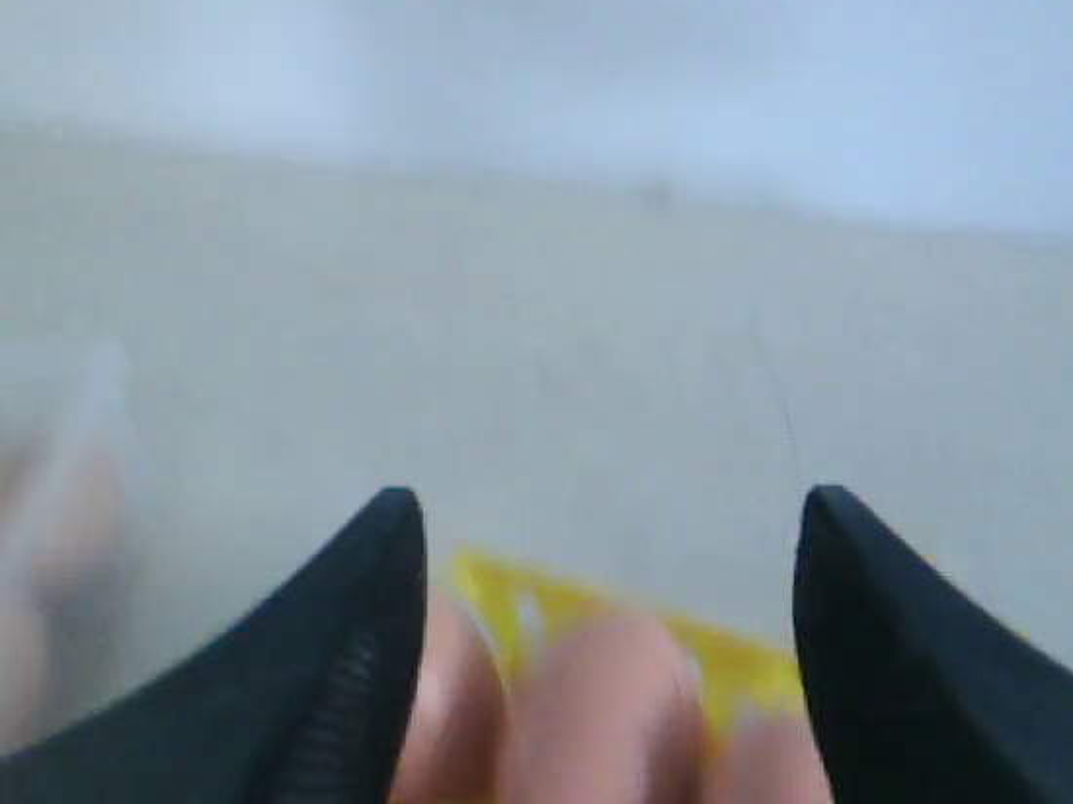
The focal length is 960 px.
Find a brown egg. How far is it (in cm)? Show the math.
Position in the image: (609, 724)
Edges: (512, 707), (701, 707)
Size in the image = 701 - 512 = 189 px
Real size ~ 4.1 cm
Depth = focal length * real size / size in the image = 960 * 4.1 / 189 = 20.8 cm
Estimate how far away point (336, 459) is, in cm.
38.0
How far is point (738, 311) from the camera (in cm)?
42.4
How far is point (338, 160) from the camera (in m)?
0.575
